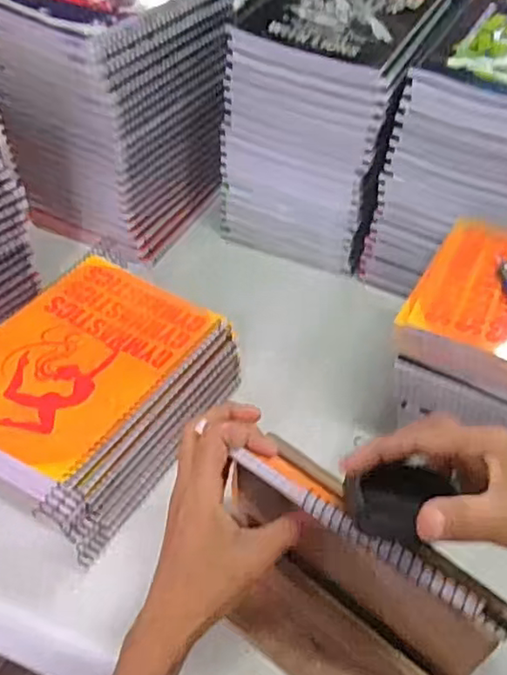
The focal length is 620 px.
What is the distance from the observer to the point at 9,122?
681 mm

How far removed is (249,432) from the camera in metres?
0.382

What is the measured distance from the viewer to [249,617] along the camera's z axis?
0.431 m

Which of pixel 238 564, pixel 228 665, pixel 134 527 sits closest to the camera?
pixel 238 564

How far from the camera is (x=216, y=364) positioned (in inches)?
21.49

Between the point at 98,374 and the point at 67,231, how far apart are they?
28.3cm

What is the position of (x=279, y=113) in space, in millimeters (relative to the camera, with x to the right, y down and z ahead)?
(27, -206, 609)

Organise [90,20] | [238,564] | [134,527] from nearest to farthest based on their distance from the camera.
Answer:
[238,564]
[134,527]
[90,20]

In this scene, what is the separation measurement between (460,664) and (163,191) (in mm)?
542

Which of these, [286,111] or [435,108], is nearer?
[435,108]

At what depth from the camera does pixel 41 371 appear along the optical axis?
1.654 feet

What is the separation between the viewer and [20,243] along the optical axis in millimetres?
596

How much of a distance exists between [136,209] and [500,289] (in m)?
0.379

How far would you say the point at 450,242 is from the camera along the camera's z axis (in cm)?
52.7

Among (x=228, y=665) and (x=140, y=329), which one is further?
(x=140, y=329)

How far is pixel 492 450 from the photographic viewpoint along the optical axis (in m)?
0.314

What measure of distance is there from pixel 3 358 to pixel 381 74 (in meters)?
0.390

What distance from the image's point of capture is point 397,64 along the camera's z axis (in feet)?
1.801

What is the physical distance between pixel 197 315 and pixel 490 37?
1.200 ft

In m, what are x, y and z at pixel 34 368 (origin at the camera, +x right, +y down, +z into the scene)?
(-0.170, 0.027, 0.506)

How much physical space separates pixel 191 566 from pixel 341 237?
0.411 m

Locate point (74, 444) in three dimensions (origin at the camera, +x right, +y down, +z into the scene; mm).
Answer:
(-130, 80, 464)

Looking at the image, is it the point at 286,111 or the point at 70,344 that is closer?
the point at 70,344
